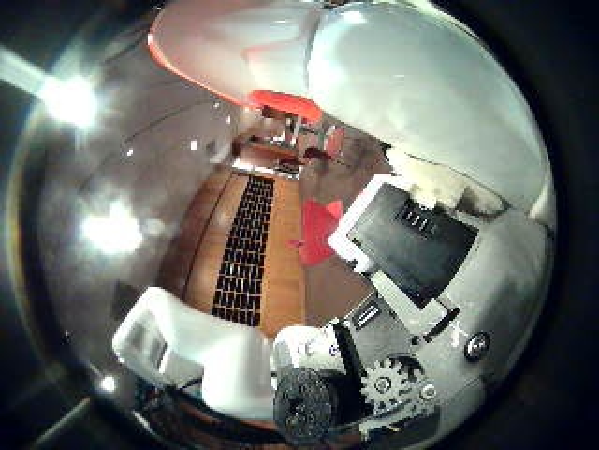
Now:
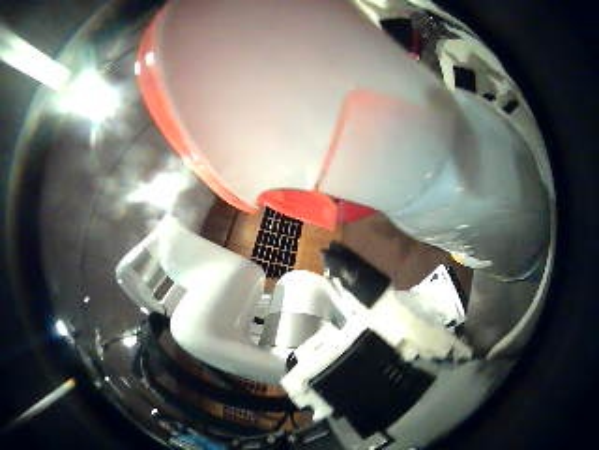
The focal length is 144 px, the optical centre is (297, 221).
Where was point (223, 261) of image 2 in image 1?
[235, 334]
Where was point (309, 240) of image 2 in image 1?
[272, 282]
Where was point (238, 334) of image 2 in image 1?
[272, 390]
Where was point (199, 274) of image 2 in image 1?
[218, 350]
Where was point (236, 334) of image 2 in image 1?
[271, 390]
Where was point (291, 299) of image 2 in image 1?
[299, 351]
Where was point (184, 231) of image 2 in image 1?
[184, 307]
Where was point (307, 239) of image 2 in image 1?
[270, 280]
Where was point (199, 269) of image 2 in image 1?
[216, 345]
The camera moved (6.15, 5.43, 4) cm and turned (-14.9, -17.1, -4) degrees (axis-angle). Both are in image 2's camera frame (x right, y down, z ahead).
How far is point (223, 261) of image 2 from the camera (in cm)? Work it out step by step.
Same point in image 1: (235, 334)
Lens distortion: too large to triangulate
Depth by eye ≈ 18.4 cm
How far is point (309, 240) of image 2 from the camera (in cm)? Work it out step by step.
Same point in image 1: (272, 282)
Lens distortion: small
Without the rotation = (272, 282) rotated by (14.9, 17.1, 4) degrees = (313, 241)
Disparity in x = 313 - 309 = 4 px, too small to triangulate
Depth by eye ≈ 292.1 cm
